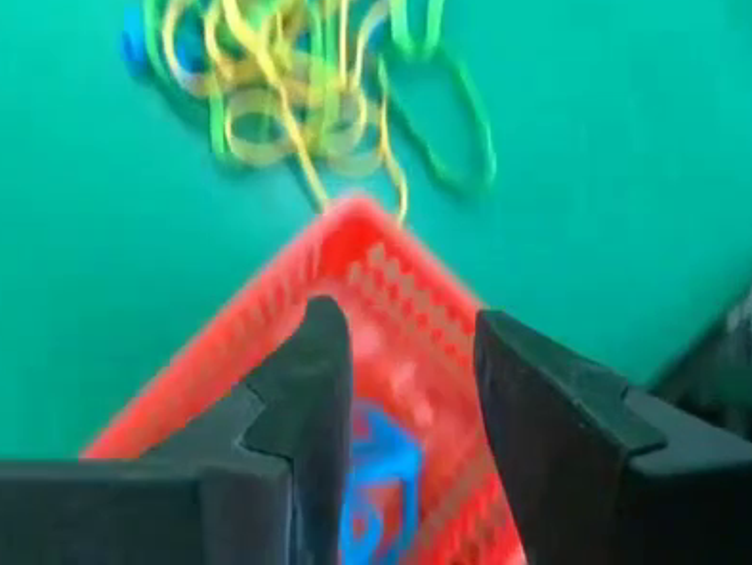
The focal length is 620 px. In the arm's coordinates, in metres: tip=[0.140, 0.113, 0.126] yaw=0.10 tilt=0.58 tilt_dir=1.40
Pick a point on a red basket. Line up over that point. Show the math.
Red basket: pixel (373, 291)
Where the gripper would land: (325, 340)
Error right in the picture ≈ 0.016 m
Error up in the picture ≈ 0.018 m
Picture right, in the arm's axes = (cos(yaw), sin(yaw)) = (cos(0.10), sin(0.10)) = (0.995, 0.100)
Picture up, in the arm's axes = (-sin(yaw), cos(yaw)) = (-0.100, 0.995)
Move = error right × picture right + error up × picture up = 0.016 × (0.995, 0.100) + 0.018 × (-0.100, 0.995) = (0.014, 0.020) m
Goal = tip + move = (0.140, 0.113) + (0.014, 0.020) = (0.154, 0.133) m
Length of the move = √(0.014² + 0.020²) = 0.024 m
Already lined up (within 0.02 m)? 0.024 ≥ 0.02, so no
